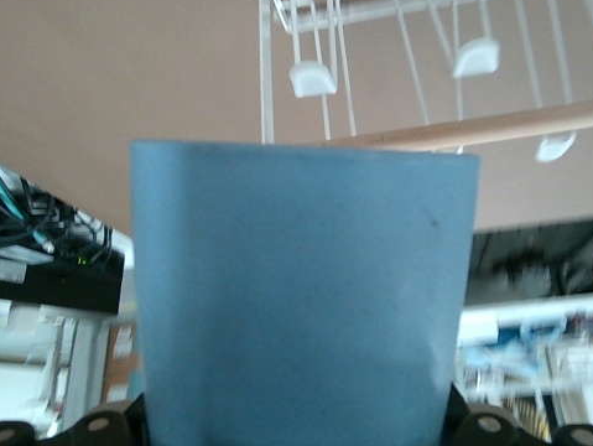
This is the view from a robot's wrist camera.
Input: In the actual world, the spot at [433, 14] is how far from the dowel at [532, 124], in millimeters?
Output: 193 mm.
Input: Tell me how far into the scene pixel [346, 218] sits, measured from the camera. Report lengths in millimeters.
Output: 85 mm.
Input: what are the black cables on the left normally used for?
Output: carrying power or data
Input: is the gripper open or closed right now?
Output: open, around a blue object
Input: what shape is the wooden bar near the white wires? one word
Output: cylindrical
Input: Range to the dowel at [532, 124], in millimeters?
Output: 238 mm.
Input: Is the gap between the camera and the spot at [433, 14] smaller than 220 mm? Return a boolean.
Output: False
